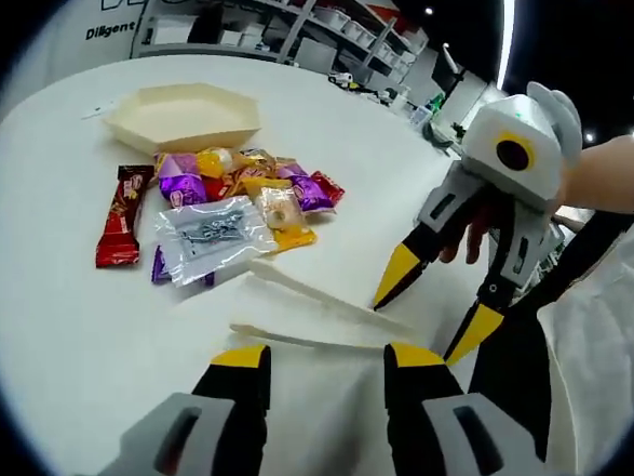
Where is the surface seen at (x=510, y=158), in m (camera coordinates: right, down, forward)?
(0.116, -0.050, 0.094)

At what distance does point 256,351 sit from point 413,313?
15.0 centimetres

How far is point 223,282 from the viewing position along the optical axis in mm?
138

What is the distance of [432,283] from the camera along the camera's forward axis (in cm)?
22.9

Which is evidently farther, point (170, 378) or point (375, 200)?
point (375, 200)

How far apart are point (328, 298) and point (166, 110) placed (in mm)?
327

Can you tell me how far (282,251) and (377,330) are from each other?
9.6 centimetres

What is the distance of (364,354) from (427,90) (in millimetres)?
4877

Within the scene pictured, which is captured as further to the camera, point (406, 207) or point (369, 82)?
point (369, 82)

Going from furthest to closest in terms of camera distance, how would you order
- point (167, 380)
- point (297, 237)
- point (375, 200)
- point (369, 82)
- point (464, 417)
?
point (369, 82), point (375, 200), point (297, 237), point (167, 380), point (464, 417)

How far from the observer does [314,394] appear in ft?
0.37

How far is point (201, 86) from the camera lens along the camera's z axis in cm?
27.5

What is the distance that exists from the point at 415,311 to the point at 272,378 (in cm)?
14.3

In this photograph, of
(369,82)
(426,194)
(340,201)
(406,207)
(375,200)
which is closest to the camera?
(340,201)

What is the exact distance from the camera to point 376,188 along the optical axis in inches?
12.44

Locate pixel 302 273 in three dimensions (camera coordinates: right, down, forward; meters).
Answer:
(-0.011, 0.026, 0.170)

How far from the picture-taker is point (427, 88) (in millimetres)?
3367

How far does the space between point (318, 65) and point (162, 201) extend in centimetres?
270.2

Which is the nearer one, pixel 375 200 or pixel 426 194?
pixel 375 200

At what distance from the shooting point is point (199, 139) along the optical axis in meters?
0.18

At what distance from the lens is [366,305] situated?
0.570ft

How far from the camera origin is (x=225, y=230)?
0.495 ft

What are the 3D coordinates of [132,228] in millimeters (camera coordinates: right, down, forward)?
(-127, -8, 118)
